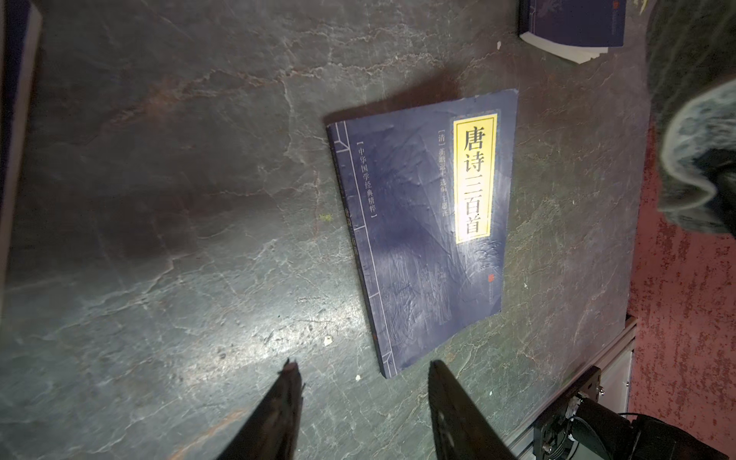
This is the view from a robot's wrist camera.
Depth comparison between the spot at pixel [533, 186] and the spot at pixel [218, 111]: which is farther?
It's the spot at pixel [533, 186].
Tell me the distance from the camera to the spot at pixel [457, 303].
23.7 centimeters or so.
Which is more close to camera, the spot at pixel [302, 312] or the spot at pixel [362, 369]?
Looks like the spot at pixel [302, 312].
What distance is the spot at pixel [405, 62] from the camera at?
Close to 19.2 centimeters.
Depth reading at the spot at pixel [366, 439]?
About 21.5 centimeters.
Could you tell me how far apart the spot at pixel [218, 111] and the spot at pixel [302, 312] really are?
Somewhere around 12.2 centimeters.
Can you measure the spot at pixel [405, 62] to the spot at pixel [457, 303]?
They're about 19.3 centimeters apart.
